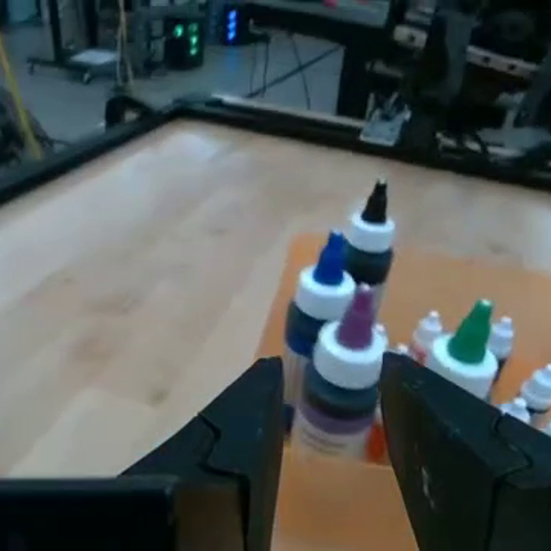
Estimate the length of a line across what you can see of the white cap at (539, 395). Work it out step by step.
Actual size: about 2.3 cm
Endpoints: (539, 369), (539, 410)
Apparent size = 410 - 369 = 41 px
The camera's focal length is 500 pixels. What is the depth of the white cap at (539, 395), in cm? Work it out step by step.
Distance = focal length * actual size / apparent size = 500 * 2.3 / 41 = 28.0 cm
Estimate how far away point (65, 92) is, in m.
3.796
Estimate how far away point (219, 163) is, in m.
0.625
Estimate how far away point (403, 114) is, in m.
0.816
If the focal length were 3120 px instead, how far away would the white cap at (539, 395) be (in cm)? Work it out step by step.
Distance = focal length * actual size / apparent size = 3120 * 2.3 / 41 = 175.0 cm
